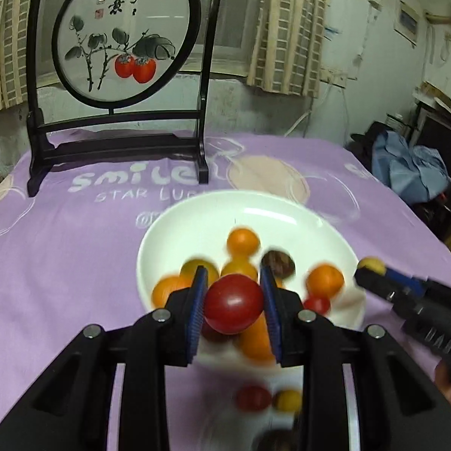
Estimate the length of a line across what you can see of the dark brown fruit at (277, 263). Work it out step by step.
True size ~ 3.8 cm
Opposite edges: (267, 251), (289, 277)
Size in pixels = sqrt((289 - 267)**2 + (277 - 251)**2) = 34 px
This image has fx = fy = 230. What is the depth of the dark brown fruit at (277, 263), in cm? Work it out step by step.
Distance from the camera = focal length * true size / size in pixels = 230 * 3.8 / 34 = 25.7 cm
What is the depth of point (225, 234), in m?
0.305
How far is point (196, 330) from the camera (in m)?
0.082
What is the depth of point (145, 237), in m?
0.238
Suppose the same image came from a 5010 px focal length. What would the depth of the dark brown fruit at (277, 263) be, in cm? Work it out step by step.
Distance from the camera = focal length * true size / size in pixels = 5010 * 3.8 / 34 = 559.9 cm
